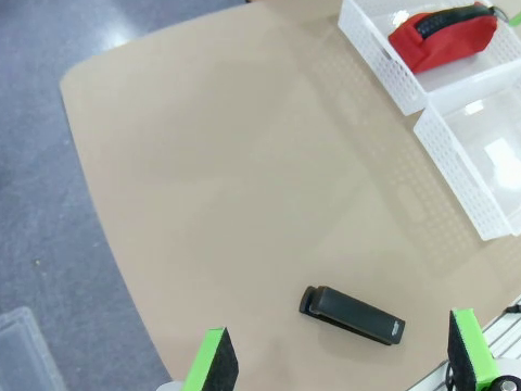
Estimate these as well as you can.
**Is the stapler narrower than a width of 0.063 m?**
yes

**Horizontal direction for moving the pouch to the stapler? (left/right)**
left

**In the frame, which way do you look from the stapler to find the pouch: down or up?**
up

